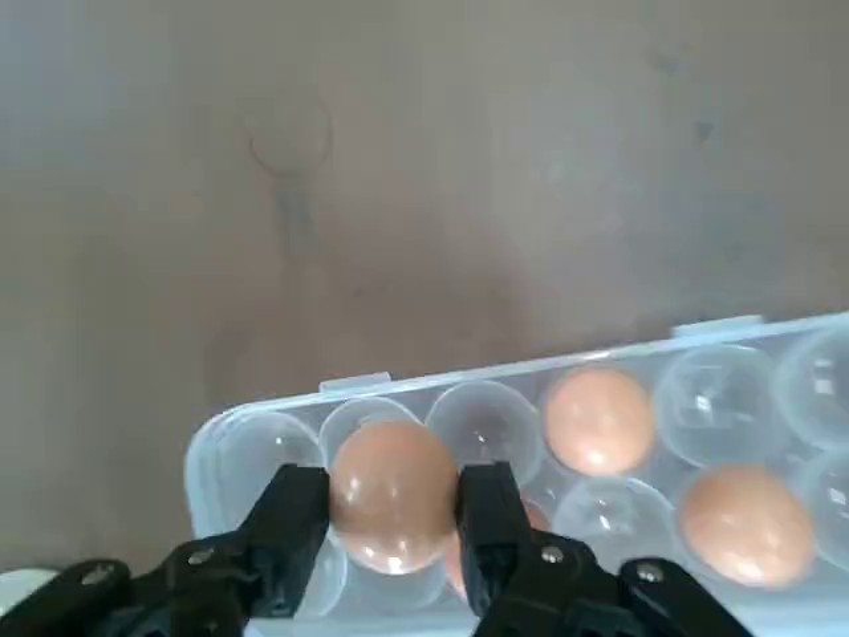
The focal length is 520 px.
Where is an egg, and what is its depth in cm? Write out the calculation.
Location: (393, 471)
Opposite edges: (393, 421), (393, 573)
Apparent size = 573 - 421 = 152 px
True size: about 3.7 cm
Depth = focal length * true size / apparent size = 520 * 3.7 / 152 = 12.7 cm
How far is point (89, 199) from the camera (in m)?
0.26
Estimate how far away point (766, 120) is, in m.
0.22
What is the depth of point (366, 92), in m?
0.24
